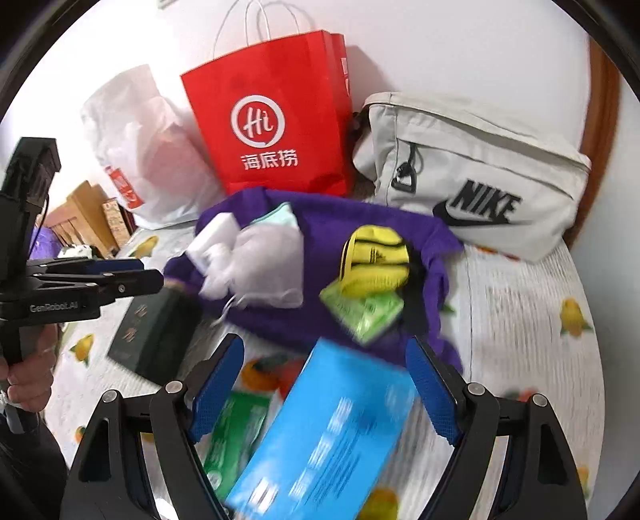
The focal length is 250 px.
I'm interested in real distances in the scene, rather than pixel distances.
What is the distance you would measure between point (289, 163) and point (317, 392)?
1.016 feet

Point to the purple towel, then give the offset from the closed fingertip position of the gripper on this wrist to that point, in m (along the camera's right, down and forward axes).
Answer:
(360, 212), offset (0.048, -0.119, 0.205)

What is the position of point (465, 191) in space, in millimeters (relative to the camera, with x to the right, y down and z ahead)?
(167, -96, 248)

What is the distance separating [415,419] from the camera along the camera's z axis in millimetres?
183

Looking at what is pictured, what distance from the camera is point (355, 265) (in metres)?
0.24

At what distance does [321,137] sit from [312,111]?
1.60 inches

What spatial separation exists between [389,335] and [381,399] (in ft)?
0.26

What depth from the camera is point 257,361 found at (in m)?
0.24

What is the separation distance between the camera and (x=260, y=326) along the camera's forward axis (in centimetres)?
23.1

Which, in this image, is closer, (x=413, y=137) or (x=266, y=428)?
(x=266, y=428)

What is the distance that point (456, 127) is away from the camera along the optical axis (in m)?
0.22

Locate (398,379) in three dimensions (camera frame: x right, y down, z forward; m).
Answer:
(0.052, 0.077, 0.159)

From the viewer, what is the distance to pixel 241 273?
0.846ft

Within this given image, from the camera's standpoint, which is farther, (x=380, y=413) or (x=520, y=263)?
(x=520, y=263)

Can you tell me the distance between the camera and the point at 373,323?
0.732 feet

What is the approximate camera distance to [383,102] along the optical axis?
238 mm

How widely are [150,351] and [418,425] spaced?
0.885 ft

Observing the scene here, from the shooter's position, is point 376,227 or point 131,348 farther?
point 376,227
